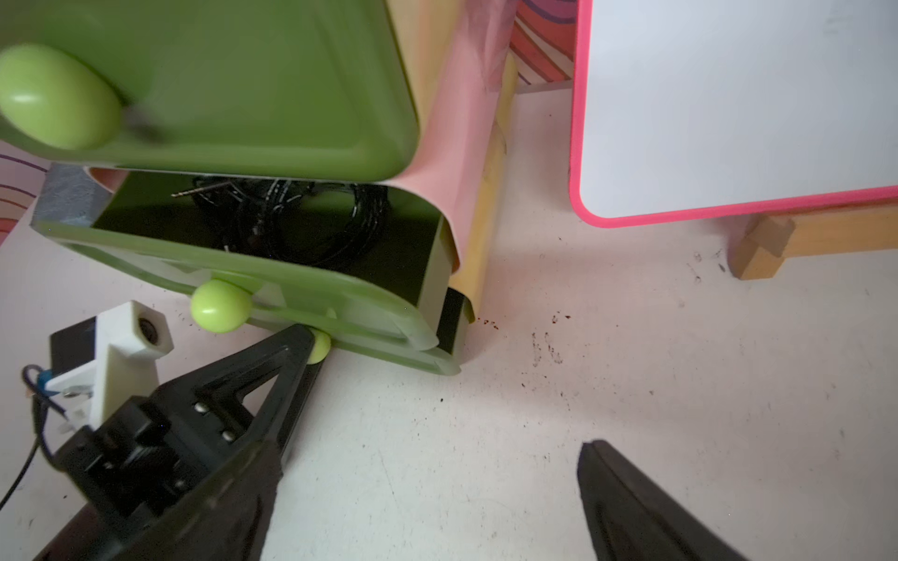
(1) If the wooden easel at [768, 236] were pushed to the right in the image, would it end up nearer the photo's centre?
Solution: No
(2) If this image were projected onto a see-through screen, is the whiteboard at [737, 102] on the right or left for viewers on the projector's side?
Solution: Right
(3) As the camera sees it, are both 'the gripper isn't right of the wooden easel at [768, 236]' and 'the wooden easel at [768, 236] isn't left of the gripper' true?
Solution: Yes
